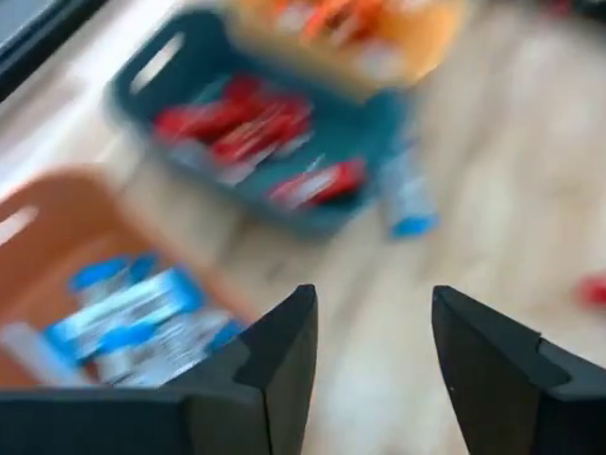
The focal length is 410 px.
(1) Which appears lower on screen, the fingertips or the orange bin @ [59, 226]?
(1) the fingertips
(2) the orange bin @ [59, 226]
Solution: (1) the fingertips
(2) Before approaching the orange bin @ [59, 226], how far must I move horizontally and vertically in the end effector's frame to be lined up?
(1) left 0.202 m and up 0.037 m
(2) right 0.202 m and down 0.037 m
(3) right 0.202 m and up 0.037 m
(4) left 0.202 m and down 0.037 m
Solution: (4) left 0.202 m and down 0.037 m
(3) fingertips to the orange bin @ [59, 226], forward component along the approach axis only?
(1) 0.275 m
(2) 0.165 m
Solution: (2) 0.165 m
